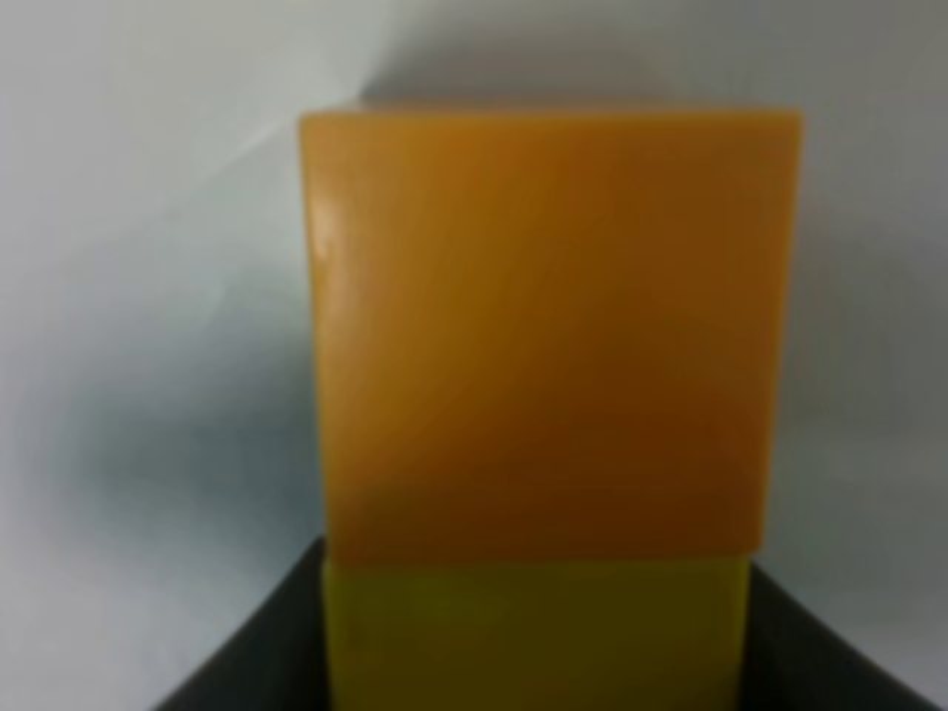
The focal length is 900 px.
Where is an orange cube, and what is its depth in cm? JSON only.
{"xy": [547, 334], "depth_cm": 9.4}
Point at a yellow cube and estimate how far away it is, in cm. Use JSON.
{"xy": [533, 636], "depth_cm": 10.4}
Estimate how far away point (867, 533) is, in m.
0.137
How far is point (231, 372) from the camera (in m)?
0.132
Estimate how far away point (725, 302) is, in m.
0.094
